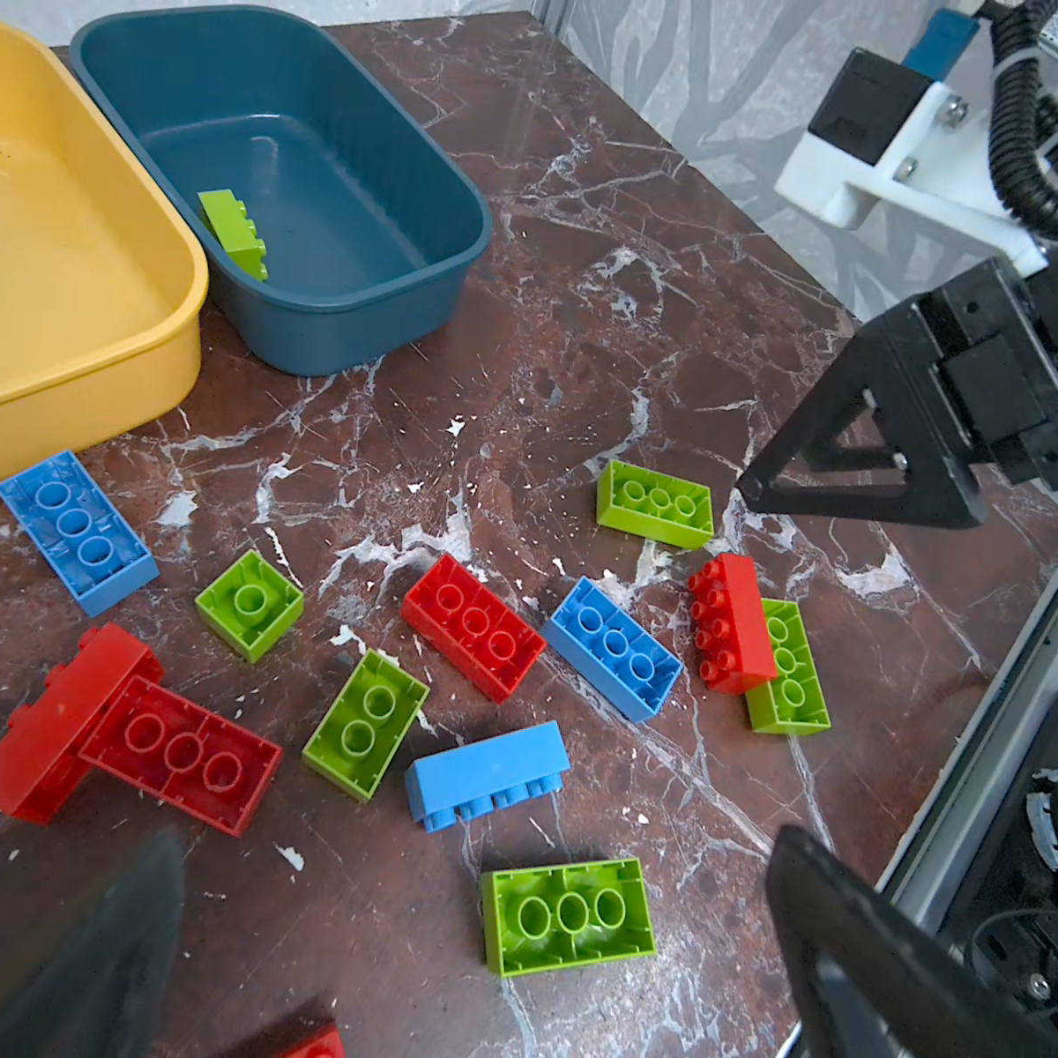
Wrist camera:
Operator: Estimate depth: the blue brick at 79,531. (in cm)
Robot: 26.3 cm.
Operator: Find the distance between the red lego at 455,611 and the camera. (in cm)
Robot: It's roughly 27.8 cm from the lens.
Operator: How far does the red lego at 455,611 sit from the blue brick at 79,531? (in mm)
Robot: Best guess: 170 mm.
